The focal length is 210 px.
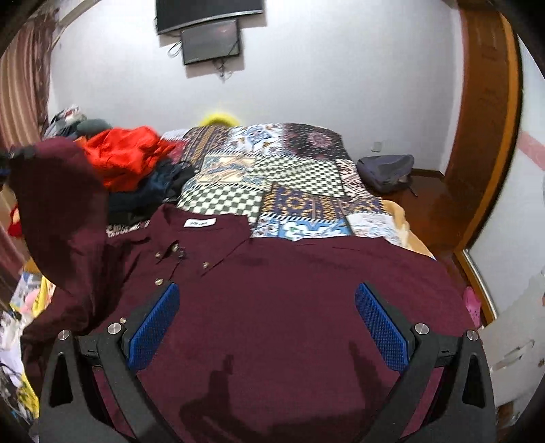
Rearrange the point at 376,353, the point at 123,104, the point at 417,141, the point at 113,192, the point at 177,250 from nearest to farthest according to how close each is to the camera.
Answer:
the point at 376,353
the point at 177,250
the point at 113,192
the point at 123,104
the point at 417,141

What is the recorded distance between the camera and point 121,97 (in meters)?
1.14

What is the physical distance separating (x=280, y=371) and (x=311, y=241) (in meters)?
0.20

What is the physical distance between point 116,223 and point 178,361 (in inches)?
15.60

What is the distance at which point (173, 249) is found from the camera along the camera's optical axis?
31.6cm

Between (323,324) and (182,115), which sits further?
(182,115)

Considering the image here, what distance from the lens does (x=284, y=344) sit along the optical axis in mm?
190

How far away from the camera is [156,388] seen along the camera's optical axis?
0.13 m

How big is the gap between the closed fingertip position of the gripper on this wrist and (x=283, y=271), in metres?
0.15

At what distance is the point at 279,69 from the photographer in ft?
3.68

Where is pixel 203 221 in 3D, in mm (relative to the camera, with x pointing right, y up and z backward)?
(-117, 8, -384)

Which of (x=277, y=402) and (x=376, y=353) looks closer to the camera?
(x=277, y=402)

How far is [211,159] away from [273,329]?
57.2 centimetres

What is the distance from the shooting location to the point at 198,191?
46.2 cm

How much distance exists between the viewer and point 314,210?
0.45 meters

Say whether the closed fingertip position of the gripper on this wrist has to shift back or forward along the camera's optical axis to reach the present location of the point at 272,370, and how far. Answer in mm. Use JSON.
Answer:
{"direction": "forward", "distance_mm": 36}

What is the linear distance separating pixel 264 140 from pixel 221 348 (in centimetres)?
65.8

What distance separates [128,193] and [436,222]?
1674 mm

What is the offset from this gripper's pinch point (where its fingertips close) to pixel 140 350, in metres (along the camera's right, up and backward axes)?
(-0.050, -0.013, 0.068)

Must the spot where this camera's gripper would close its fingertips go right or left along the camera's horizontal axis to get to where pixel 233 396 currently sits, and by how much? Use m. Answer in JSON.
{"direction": "left", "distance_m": 0.030}

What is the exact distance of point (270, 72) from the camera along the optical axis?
3.745ft

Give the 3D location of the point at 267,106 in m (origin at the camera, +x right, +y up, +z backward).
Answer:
(0.017, 0.836, -1.311)

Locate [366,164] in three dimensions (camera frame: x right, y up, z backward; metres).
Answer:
(0.721, 0.437, -1.345)

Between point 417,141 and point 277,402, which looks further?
point 417,141

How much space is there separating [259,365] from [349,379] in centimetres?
8.9

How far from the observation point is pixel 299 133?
73.0cm

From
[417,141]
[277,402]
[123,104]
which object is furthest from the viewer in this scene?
[417,141]
